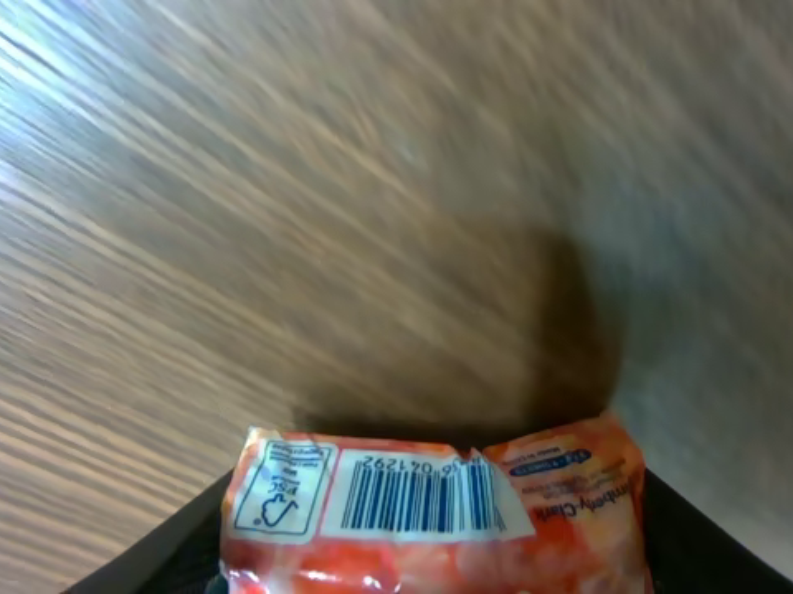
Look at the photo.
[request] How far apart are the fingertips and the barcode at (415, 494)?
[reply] 22mm.
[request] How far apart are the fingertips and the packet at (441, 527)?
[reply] 25mm.
